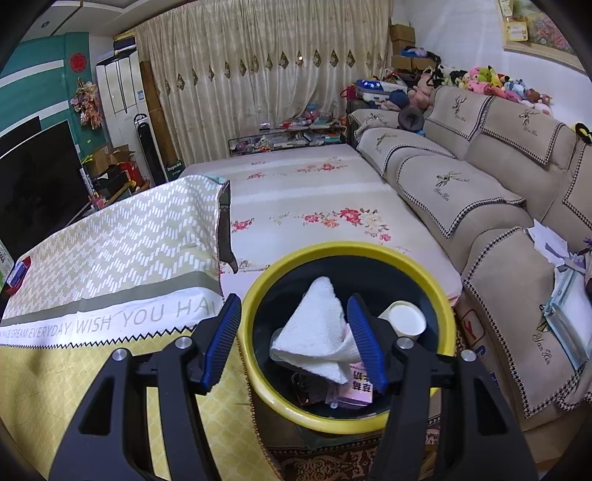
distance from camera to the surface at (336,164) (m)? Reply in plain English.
Seen from the camera, the surface at (336,164) lies at a depth of 1.77 m.
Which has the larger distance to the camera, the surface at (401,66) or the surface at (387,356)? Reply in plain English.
Comparing the surface at (387,356) and the surface at (401,66), the more distant object is the surface at (401,66).
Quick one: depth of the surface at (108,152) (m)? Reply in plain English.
The z-distance from the camera to the surface at (108,152) is 1.50 m.
